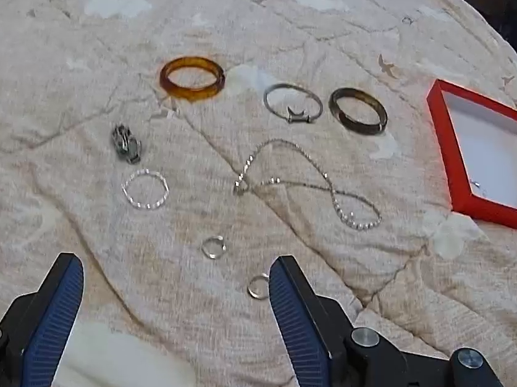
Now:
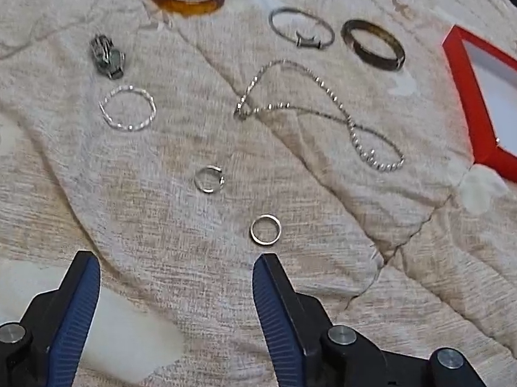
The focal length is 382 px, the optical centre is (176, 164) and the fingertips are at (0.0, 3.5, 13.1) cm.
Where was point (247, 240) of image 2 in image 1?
[245, 294]
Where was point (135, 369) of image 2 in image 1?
out of view
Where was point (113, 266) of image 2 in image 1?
[139, 319]
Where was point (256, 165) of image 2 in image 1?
[251, 233]
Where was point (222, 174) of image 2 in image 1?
[224, 242]
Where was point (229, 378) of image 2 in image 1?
out of view
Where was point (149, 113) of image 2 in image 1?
[163, 193]
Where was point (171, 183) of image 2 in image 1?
[183, 252]
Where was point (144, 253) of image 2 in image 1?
[163, 308]
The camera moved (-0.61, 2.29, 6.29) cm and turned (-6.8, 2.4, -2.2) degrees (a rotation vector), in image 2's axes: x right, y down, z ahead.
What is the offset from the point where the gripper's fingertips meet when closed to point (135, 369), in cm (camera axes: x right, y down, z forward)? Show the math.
In image 1: out of view, so can't triangulate
Depth ≈ 17.5 cm
Right of the camera ≈ -2.1 cm
Down from the camera ≈ 10.5 cm
From the fingertips = (right, down, depth) - fingertips = (-2.1, 10.5, 17.5) - (0.0, 3.5, 13.1) = (-2.1, 7.0, 4.4) cm
Between the fingers? no
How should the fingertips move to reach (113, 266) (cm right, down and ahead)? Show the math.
In image 1: (139, 319)
Lens distortion: small
Corrected for the turn = (139, 319) rotated by (6.8, -2.4, 2.2) degrees = (120, 267)
Disparity in x = 120 - 113 = 7 px, too small to triangulate
Depth ≈ 21.3 cm
Right of the camera ≈ -3.6 cm
Down from the camera ≈ 5.9 cm
From the fingertips = (right, down, depth) - fingertips = (-3.6, 5.9, 21.3) - (0.0, 3.5, 13.1) = (-3.6, 2.4, 8.2) cm
Between the fingers? no
